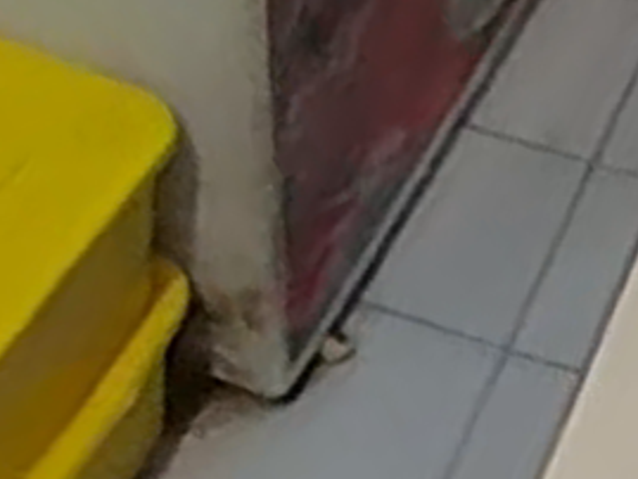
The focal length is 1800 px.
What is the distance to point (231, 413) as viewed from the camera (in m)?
2.07

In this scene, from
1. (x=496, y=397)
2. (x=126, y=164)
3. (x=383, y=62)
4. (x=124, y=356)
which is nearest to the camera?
(x=126, y=164)

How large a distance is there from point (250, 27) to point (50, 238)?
260 millimetres

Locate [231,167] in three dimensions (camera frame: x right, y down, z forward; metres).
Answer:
(-0.083, -0.068, 1.702)

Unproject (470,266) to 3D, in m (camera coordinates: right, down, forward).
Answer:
(0.177, 0.032, 2.101)

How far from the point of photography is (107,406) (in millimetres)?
1655

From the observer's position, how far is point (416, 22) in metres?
1.84

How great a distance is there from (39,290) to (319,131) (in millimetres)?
423

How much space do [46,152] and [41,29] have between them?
0.510ft

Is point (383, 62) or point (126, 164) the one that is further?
point (383, 62)

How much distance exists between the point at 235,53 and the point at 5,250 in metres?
0.28

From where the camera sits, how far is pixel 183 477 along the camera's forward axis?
2.05m

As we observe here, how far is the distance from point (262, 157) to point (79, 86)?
0.18 m

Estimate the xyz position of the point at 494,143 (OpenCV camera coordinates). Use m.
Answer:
(0.224, -0.122, 2.299)

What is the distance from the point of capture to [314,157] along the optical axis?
1800 millimetres

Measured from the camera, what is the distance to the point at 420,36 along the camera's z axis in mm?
1859

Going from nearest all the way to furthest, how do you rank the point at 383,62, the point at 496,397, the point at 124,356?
the point at 124,356 → the point at 383,62 → the point at 496,397

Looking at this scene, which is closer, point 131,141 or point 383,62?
point 131,141

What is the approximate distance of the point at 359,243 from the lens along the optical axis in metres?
1.98

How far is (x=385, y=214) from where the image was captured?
203.8 centimetres

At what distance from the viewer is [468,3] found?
85.20 inches

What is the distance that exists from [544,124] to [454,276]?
0.39 meters
